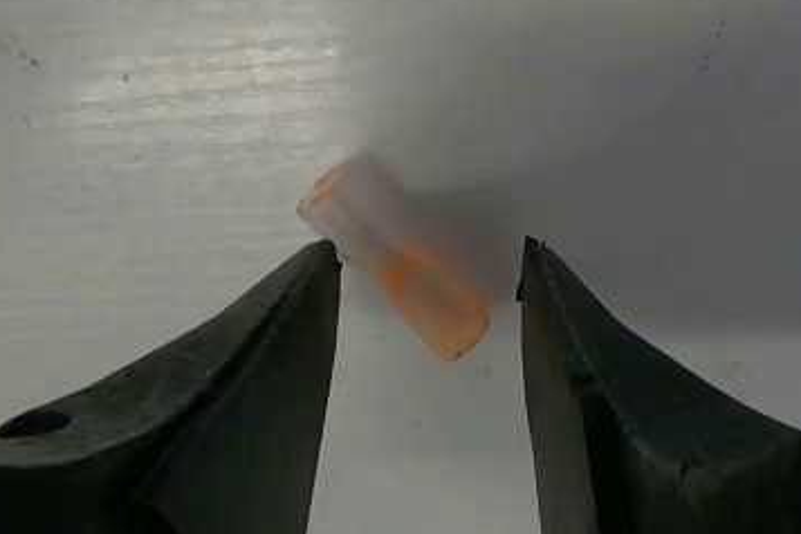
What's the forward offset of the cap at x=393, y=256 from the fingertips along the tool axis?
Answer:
0.007 meters
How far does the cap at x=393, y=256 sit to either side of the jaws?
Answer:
0.006 meters to the left
